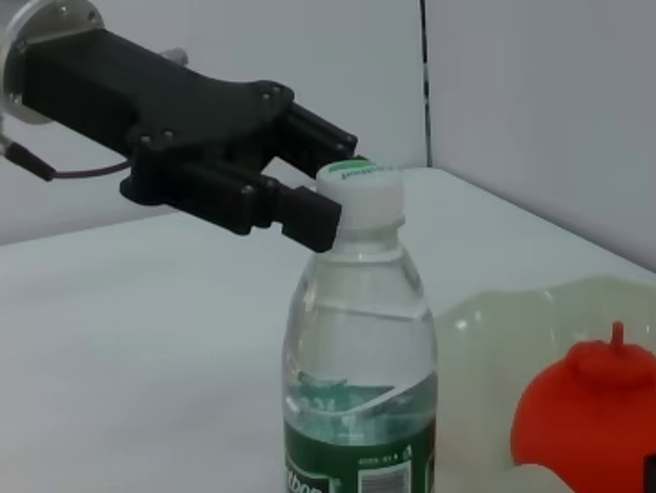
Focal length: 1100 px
From the viewpoint of this photo, the point at [426, 313] is 42 centimeters away.
From the viewpoint of this photo, the point at [482, 255] is 81 centimeters away.
From the viewpoint of this photo, the point at [558, 273] is 77 centimeters away.
From the viewpoint of this photo, the point at [655, 144] is 74 centimeters away.
From the viewpoint of this photo, the point at [349, 22] is 96 centimeters away.
From the viewpoint of this photo, the point at [240, 417] is 61 centimeters away.
